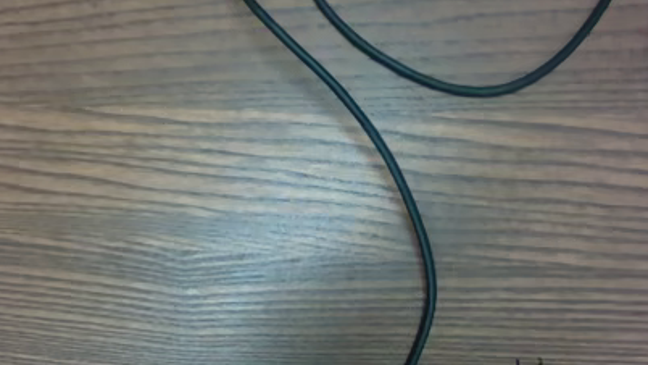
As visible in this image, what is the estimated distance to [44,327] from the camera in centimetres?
25.4

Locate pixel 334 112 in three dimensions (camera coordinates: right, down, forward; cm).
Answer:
(0.5, -3.5, 26.8)

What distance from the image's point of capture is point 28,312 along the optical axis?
0.835ft

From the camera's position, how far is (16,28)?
0.274 m

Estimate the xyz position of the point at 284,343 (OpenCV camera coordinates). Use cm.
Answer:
(-2.0, 7.9, 25.3)

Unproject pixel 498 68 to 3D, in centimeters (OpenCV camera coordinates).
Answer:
(8.5, -5.6, 27.1)

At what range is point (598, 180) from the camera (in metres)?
0.264

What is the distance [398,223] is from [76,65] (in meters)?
0.188

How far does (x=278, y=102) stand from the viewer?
26.9 cm

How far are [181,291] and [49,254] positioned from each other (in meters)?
0.074

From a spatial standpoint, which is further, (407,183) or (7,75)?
(7,75)

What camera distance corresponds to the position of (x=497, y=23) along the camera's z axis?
10.78 inches

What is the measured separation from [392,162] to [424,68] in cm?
5.8

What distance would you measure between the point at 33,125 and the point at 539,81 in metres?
0.260

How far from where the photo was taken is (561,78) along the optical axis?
0.887 ft

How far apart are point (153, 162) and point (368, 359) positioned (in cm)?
14.6

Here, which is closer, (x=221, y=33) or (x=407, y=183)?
(x=407, y=183)

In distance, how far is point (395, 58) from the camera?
0.272 m

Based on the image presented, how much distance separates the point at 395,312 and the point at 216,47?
0.531 ft

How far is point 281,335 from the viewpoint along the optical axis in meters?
0.254
